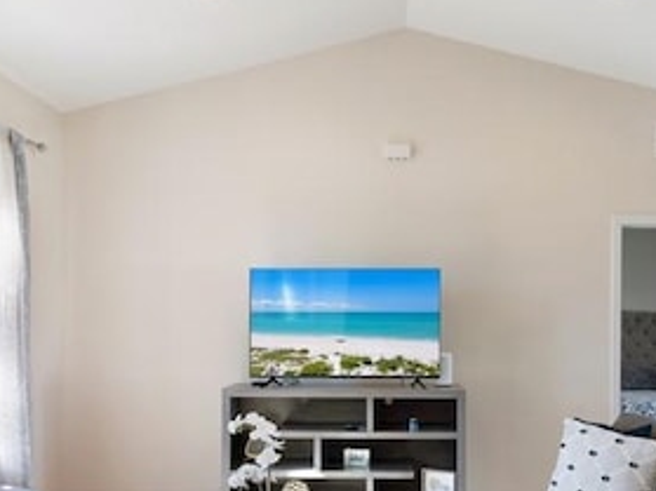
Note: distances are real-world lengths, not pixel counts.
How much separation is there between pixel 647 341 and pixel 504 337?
329 cm

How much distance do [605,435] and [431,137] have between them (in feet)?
7.93

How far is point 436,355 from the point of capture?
3.87 meters

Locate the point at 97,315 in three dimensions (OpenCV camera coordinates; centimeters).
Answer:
(-145, 48, 437)

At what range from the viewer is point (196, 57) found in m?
4.18

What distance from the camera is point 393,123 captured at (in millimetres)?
4336

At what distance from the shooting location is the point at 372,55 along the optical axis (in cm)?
441

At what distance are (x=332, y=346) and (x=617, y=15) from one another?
7.69 feet

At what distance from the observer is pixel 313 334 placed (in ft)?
13.0

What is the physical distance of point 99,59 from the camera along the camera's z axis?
3.96 m

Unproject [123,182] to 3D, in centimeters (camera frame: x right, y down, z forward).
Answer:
(-127, -36, 445)

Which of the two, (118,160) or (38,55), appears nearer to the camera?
(38,55)

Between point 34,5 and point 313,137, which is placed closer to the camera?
point 34,5

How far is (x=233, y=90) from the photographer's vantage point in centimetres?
445

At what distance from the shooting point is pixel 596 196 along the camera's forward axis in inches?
163

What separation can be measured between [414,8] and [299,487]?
9.57 feet

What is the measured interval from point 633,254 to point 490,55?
3.40 metres

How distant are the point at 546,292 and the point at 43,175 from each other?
3.15 meters

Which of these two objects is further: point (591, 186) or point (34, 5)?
point (591, 186)

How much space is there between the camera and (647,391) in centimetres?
629

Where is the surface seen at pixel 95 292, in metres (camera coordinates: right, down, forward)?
(-1.46, 0.33, 4.38)
